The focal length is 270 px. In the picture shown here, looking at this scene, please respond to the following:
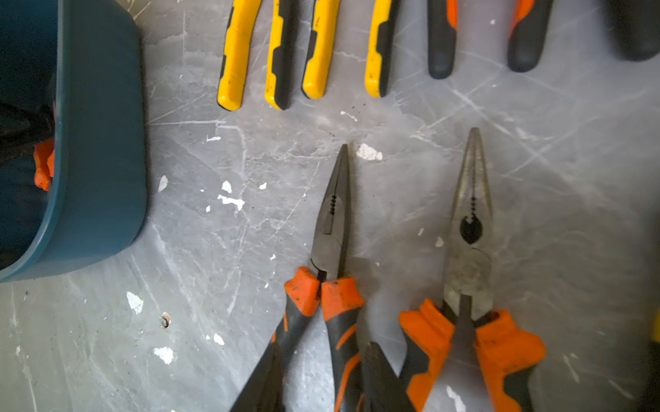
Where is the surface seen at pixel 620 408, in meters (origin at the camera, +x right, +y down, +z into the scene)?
(0.109, 0.071, 0.108)

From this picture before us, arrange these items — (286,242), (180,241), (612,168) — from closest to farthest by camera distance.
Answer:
(612,168), (286,242), (180,241)

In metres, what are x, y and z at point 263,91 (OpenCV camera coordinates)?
(-0.047, -0.075, 0.186)

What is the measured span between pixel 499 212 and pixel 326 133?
0.098 meters

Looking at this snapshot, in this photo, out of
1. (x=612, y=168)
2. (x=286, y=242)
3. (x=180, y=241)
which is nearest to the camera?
(x=612, y=168)

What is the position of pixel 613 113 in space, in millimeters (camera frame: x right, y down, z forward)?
(119, -37, 120)

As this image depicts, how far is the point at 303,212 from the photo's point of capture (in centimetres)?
16.3

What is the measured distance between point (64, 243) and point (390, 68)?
22.0cm

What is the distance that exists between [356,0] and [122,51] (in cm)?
19.0

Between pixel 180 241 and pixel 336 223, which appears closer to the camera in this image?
pixel 336 223

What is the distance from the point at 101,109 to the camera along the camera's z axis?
180 mm

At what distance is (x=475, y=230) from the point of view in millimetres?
119

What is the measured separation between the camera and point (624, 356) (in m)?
0.109

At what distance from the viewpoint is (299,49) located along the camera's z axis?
17.9 centimetres

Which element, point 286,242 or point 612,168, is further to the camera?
point 286,242

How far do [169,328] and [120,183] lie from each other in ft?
0.335

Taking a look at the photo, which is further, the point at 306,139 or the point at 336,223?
the point at 306,139

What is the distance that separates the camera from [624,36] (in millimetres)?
115

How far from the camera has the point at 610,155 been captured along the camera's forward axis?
4.67 inches

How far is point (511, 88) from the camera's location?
0.440 feet

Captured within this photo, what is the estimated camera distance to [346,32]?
6.67 inches

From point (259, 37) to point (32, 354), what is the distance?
337mm

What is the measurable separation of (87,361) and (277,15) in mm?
288
